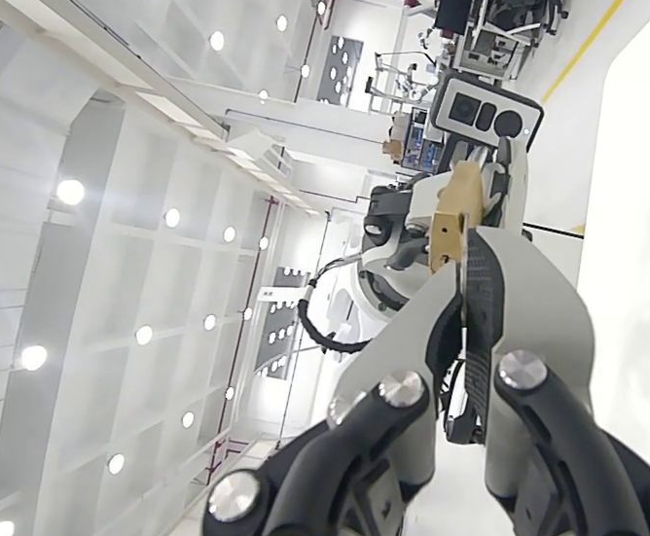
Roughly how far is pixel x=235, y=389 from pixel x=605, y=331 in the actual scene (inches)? 272.7
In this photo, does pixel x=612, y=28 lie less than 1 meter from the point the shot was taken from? Nope
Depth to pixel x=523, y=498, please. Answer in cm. 8.1
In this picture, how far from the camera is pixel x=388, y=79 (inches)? 256.9
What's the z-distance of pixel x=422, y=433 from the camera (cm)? 8.5
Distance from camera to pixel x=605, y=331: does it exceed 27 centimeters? Yep
